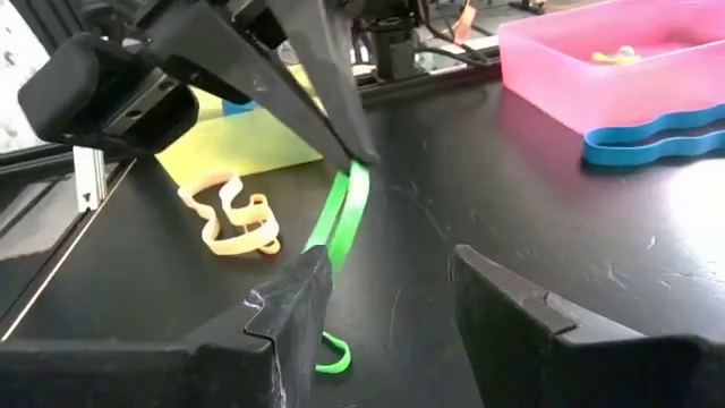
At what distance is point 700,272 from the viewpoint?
0.201 metres

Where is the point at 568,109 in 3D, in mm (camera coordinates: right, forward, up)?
(191, 336, 84)

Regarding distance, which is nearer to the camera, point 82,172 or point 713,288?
point 713,288

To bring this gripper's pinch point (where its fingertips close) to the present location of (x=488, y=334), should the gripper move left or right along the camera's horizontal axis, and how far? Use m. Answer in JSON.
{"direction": "right", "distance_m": 0.018}

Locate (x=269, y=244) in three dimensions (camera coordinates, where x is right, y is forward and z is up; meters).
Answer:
(-0.069, 0.280, -0.033)

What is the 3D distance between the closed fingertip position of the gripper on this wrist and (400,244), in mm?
153

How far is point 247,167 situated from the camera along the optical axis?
0.370m

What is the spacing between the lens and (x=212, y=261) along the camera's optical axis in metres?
0.280

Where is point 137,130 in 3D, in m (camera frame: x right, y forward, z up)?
(-0.110, 0.180, 0.035)

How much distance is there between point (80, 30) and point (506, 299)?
50.8cm

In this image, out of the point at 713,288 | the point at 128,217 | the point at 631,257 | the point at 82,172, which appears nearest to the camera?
the point at 713,288

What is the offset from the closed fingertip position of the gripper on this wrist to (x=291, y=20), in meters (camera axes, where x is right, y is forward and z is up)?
(-0.034, 0.016, 0.080)

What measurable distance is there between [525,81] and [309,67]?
1.118 feet

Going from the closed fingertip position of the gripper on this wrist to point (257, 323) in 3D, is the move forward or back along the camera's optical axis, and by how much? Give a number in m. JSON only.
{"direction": "back", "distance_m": 0.047}

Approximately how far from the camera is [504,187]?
0.960 feet

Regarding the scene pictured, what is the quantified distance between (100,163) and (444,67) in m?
0.423

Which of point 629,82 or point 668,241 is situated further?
point 629,82

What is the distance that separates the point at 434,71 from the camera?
1.552 ft

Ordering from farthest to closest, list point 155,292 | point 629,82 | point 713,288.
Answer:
point 629,82 > point 155,292 > point 713,288

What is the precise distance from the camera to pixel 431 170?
0.331 m

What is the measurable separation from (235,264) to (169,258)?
0.062m

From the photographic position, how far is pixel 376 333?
20.5 centimetres

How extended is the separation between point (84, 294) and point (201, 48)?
244mm

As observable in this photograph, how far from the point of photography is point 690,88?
0.303m

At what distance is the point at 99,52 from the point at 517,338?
6.59 inches

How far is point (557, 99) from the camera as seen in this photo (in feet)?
1.136

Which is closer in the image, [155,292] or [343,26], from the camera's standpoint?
[343,26]
